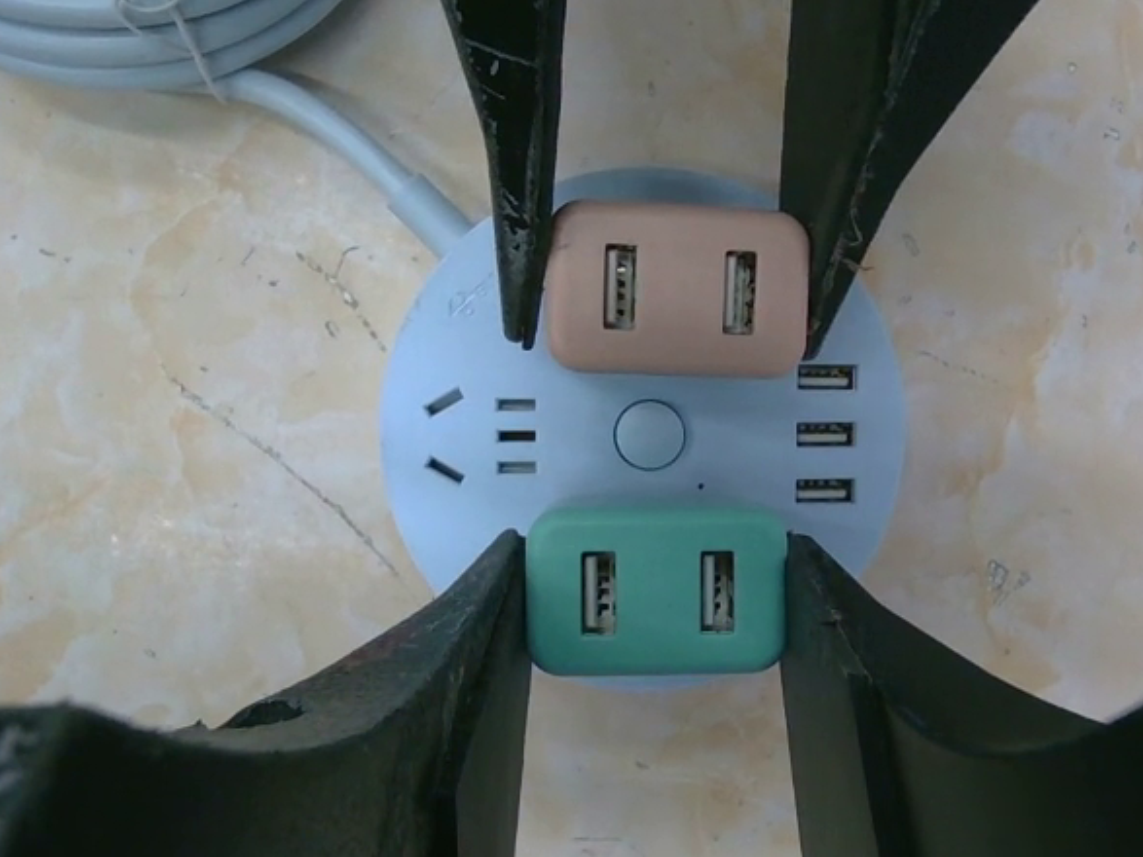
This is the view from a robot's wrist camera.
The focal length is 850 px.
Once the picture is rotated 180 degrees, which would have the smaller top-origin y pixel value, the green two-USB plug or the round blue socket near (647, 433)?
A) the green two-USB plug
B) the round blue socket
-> A)
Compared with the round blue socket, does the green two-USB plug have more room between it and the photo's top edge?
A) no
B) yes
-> B)
